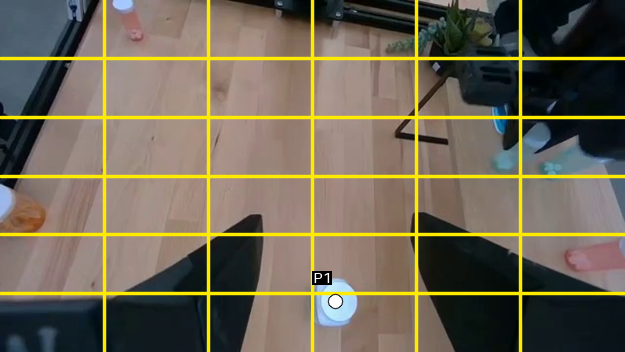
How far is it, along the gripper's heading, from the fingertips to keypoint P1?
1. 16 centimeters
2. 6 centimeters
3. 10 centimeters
1
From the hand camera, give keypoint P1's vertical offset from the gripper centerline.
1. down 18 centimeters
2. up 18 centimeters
1
